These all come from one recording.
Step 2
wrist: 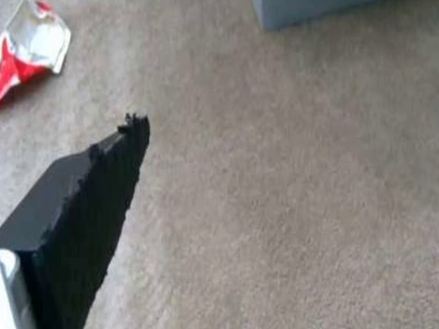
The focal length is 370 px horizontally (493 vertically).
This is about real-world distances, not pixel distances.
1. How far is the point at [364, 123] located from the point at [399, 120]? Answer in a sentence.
It comes to 4.6 cm.
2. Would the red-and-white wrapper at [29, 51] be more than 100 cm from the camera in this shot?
no
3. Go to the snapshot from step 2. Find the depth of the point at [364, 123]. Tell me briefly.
Depth: 44.4 cm.
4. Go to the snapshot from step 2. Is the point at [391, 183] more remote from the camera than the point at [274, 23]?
no
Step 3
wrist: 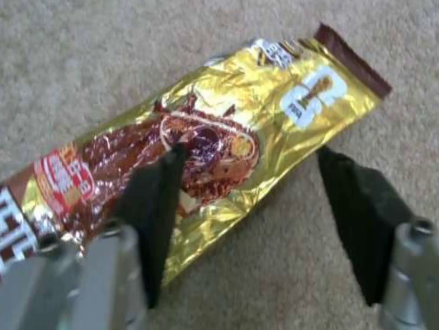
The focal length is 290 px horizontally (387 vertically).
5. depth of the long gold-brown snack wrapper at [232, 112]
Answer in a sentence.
Its depth is about 13.4 cm.
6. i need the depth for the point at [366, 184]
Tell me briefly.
Around 9.4 cm.
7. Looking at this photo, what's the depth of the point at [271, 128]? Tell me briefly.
Looks like 13.3 cm.
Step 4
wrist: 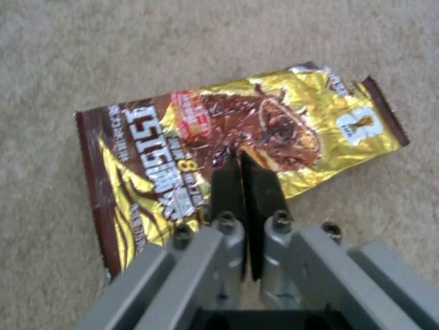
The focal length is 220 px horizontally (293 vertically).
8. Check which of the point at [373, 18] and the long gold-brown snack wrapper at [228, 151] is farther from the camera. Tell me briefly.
Probably the point at [373, 18].
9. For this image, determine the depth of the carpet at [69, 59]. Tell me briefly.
Somewhere near 15.0 cm.
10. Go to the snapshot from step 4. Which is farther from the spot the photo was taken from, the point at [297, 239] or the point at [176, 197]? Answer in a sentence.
The point at [176, 197] is further.
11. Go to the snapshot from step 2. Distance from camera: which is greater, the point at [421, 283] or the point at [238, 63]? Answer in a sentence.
The point at [238, 63] is more distant.
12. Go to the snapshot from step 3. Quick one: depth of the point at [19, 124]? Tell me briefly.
Close to 14.4 cm.
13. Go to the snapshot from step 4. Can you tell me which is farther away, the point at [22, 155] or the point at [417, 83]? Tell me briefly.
Farther: the point at [417, 83]
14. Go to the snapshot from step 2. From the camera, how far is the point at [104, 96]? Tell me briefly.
Approximately 54.3 cm.
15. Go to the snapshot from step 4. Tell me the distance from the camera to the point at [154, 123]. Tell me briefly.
Looks like 13.5 cm.
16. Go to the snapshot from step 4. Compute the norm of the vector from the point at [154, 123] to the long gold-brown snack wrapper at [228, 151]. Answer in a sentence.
It's about 4.7 cm.
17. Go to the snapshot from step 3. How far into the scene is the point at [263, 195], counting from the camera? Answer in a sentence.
The depth is 12.6 cm.
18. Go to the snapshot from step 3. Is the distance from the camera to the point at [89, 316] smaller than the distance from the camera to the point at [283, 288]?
yes
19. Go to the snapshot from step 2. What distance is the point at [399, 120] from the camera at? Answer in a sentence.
The depth is 43.7 cm.
